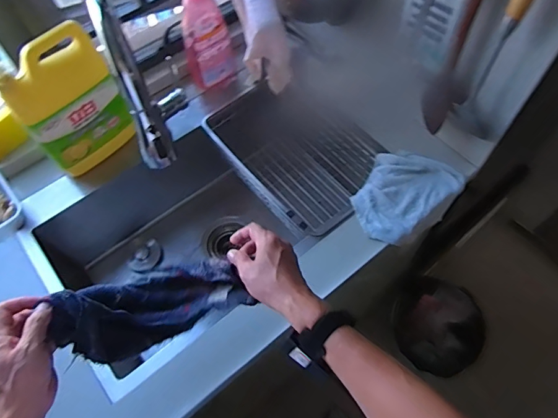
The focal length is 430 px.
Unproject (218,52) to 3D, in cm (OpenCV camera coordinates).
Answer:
(-12.8, -33.6, 91.4)

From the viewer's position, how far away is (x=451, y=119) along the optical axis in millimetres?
778

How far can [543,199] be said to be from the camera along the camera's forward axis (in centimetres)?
150.3

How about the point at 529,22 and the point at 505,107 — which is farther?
the point at 505,107

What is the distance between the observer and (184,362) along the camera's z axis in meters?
0.697

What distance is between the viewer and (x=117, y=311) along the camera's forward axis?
55.2 centimetres

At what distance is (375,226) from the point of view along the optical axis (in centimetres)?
79.1

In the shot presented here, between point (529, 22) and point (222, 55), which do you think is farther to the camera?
point (222, 55)

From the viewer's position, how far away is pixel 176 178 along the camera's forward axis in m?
0.977

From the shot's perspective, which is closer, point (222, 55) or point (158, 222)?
point (222, 55)

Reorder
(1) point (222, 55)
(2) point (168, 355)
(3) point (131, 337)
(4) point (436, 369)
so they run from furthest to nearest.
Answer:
(4) point (436, 369), (1) point (222, 55), (2) point (168, 355), (3) point (131, 337)

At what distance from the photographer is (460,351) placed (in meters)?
1.292

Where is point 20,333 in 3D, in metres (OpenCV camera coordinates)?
(-0.302, 0.146, 0.499)

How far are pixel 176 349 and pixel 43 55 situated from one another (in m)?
0.532

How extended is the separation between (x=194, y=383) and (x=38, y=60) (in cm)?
57.8

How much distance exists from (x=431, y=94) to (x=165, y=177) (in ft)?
1.889

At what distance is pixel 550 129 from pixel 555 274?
585 millimetres

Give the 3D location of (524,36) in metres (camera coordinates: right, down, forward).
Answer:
(0.352, -0.247, 0.613)

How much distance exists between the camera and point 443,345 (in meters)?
1.346

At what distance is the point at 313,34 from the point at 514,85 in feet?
1.617

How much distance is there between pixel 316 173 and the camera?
0.993 m

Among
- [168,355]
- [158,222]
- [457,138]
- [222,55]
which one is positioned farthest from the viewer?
[158,222]

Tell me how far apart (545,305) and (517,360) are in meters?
0.235
